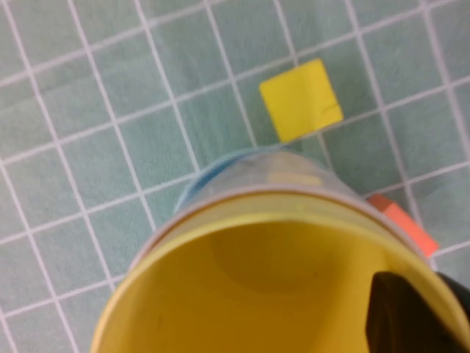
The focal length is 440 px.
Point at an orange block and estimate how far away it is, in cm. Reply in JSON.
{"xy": [424, 242], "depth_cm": 25.5}
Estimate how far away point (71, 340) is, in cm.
32.1
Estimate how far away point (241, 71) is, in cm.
28.8
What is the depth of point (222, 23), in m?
0.285
